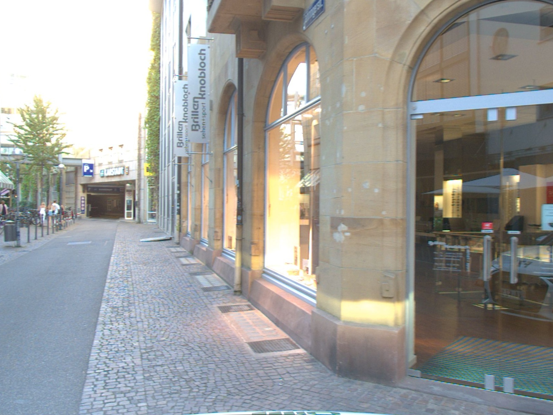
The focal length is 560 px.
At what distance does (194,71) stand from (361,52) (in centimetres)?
843

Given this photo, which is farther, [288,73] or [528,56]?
[288,73]

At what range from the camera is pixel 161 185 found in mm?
32265

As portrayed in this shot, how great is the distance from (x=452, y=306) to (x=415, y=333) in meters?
3.66

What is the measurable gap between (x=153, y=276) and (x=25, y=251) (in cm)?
1009

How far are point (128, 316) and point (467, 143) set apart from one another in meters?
13.8

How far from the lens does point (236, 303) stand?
8279mm

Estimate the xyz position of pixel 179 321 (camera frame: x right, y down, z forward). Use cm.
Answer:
(-125, 140, 717)

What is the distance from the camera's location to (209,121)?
41.9 ft

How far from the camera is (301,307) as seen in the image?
6.32 m

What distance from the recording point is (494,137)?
652 inches

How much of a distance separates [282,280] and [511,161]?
9.34 m

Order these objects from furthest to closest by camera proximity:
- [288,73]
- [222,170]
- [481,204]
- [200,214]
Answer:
[481,204]
[200,214]
[222,170]
[288,73]

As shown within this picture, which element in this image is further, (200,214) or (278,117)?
(200,214)

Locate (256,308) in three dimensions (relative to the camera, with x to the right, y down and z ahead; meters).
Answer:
(-0.29, 1.38, 8.05)

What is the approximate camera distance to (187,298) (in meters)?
8.92

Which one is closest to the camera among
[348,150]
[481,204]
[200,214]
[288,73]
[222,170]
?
[348,150]

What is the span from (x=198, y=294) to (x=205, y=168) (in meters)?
7.35

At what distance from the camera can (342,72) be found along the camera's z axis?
16.5 feet

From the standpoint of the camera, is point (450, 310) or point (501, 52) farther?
point (450, 310)

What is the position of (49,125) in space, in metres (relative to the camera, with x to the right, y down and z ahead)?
(-15.60, -5.37, 38.10)

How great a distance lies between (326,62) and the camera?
538cm

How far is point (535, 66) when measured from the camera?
22.7 feet
